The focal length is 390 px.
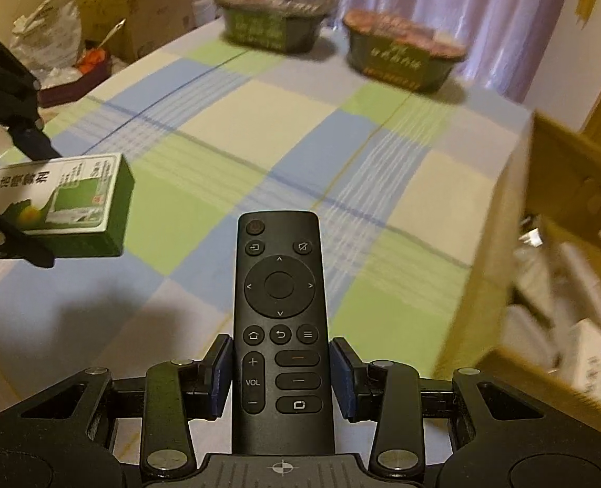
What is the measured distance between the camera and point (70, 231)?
0.189 metres

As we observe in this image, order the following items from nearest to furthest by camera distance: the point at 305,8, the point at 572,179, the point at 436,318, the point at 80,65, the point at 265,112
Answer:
the point at 436,318
the point at 572,179
the point at 265,112
the point at 305,8
the point at 80,65

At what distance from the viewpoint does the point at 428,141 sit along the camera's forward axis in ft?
1.681

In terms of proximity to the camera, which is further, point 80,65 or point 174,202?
point 80,65

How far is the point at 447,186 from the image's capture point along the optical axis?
45.9 cm

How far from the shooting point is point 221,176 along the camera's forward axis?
0.427 m

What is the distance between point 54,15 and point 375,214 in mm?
1152

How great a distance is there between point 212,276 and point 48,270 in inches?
6.54

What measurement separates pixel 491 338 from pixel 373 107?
0.433 metres

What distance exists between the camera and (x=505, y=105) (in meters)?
0.624

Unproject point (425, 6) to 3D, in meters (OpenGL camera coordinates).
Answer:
(0.502, 0.929, -1.282)

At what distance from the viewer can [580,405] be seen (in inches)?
6.74

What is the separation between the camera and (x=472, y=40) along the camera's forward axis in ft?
4.182

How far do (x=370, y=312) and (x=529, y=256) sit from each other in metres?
0.154

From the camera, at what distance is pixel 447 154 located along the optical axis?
1.640 feet

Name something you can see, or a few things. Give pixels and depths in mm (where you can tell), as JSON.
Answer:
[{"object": "cardboard box", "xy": [599, 256], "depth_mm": 416}, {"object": "black remote control", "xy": [277, 308]}]

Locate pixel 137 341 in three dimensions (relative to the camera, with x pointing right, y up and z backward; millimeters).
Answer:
(-133, -80, -296)

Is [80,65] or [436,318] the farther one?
[80,65]
